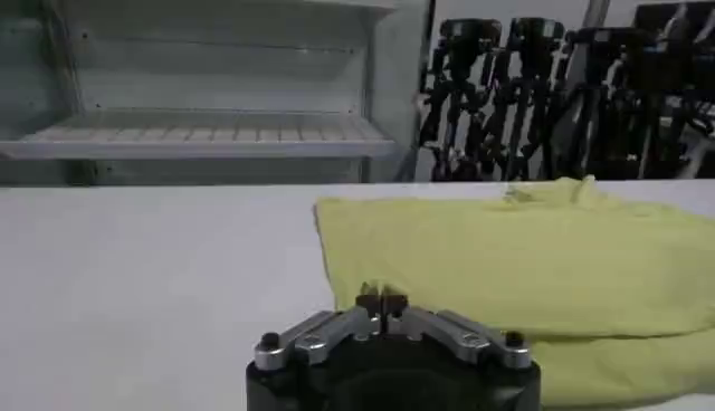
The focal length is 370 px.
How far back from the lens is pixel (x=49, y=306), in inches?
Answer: 11 inches
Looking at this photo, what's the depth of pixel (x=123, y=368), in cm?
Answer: 23 centimetres
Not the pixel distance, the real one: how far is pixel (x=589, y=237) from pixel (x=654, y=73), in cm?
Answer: 133 centimetres
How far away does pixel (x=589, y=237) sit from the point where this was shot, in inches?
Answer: 17 inches
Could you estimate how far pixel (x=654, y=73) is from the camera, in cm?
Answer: 133 centimetres
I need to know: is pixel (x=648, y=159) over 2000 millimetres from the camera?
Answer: No
